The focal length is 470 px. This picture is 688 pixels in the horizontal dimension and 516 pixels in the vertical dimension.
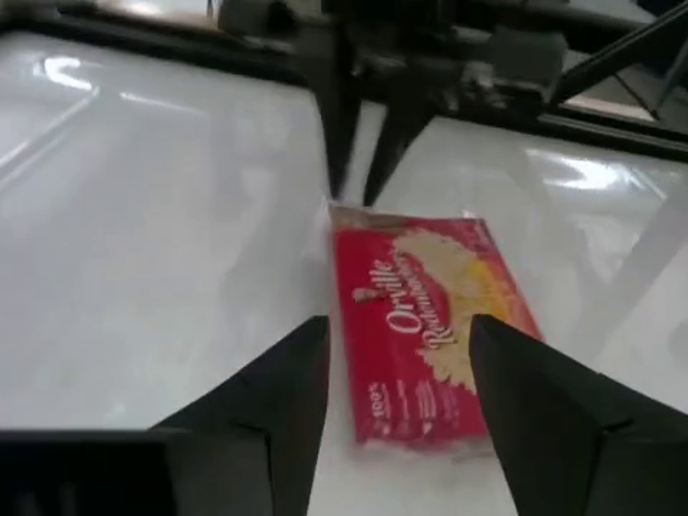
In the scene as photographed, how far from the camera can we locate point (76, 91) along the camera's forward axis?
39.2cm

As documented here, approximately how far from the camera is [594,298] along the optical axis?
29.1cm

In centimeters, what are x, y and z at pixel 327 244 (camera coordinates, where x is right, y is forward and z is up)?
(-1.0, 29.2, 0.8)

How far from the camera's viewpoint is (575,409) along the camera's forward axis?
0.06 m

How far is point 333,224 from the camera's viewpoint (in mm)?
268

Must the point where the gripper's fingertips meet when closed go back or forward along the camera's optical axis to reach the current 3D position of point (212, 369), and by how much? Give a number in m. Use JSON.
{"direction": "forward", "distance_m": 0.103}

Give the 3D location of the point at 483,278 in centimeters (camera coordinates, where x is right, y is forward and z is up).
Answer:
(7.7, 25.2, -1.1)

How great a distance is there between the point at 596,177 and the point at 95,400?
43.2 cm

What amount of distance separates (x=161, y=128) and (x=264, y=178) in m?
0.10

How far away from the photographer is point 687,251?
1.147ft

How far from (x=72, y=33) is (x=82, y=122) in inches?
7.09

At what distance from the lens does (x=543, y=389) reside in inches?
2.76

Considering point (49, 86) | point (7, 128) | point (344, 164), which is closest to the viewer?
point (344, 164)

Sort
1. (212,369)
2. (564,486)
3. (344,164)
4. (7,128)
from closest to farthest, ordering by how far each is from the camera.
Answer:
(564,486)
(212,369)
(344,164)
(7,128)

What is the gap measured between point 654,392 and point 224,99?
393mm

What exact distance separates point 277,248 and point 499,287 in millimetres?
130

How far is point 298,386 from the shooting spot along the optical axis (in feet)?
0.25

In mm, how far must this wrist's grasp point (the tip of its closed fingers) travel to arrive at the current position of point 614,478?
58

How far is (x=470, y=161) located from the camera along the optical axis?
409 millimetres

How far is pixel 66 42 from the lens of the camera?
0.46 metres

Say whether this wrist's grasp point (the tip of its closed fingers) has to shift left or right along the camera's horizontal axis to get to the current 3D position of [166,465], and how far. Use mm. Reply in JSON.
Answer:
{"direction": "left", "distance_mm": 28}

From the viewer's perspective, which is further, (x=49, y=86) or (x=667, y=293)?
(x=49, y=86)

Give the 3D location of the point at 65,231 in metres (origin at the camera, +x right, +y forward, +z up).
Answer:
(-0.156, 0.264, 0.015)

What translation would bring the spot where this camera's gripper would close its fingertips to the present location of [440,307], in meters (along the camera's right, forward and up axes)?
(0.035, 0.122, -0.005)

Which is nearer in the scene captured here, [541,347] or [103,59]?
[541,347]

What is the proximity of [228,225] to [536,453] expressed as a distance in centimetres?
24.6
